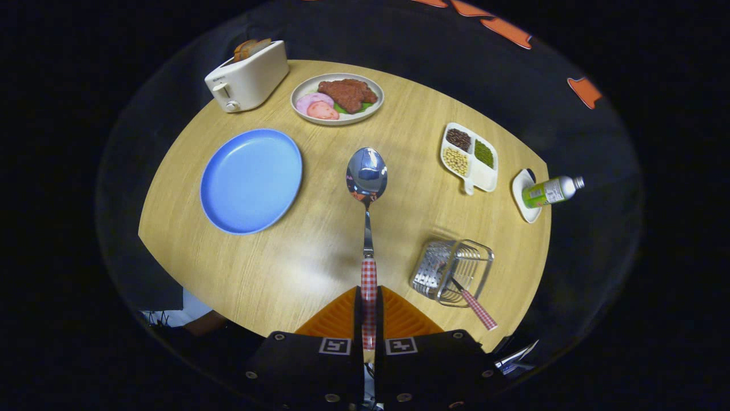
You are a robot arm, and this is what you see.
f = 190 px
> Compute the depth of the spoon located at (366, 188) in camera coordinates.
The camera is 180mm from the spoon located at (366, 188).
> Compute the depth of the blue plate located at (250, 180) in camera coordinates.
The camera is 286mm from the blue plate located at (250, 180).
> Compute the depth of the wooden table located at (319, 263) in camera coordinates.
The camera is 279mm from the wooden table located at (319, 263).
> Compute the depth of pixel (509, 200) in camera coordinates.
The camera is 334mm from pixel (509, 200).
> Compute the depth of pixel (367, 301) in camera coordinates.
The camera is 115mm from pixel (367, 301).
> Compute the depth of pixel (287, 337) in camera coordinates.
The camera is 59mm from pixel (287, 337).
